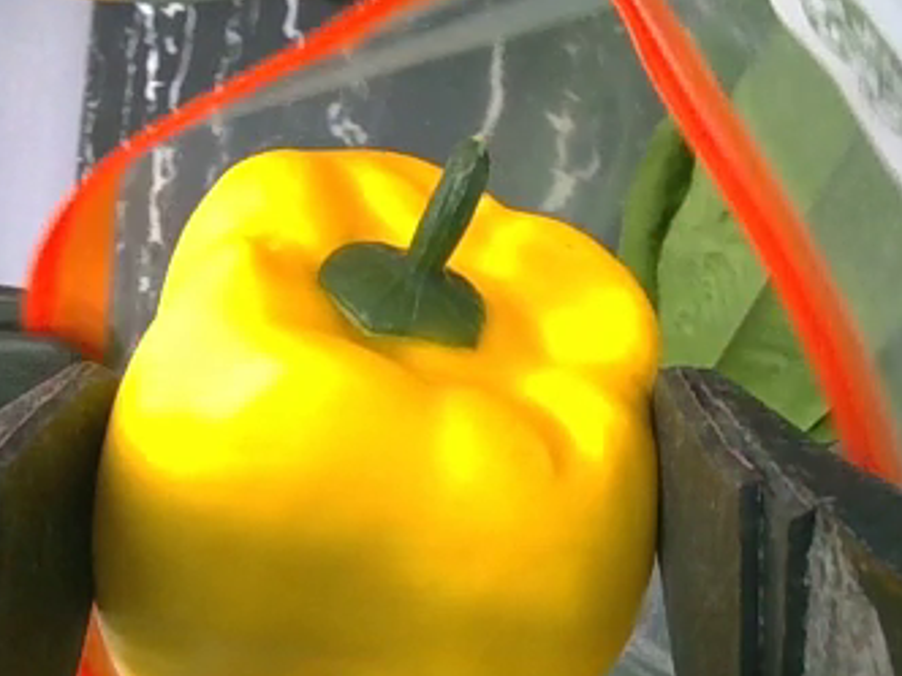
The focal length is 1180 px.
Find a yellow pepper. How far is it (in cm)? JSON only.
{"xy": [376, 530], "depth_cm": 12.4}
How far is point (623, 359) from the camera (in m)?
0.142
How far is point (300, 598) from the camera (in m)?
0.127
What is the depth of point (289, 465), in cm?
12.0
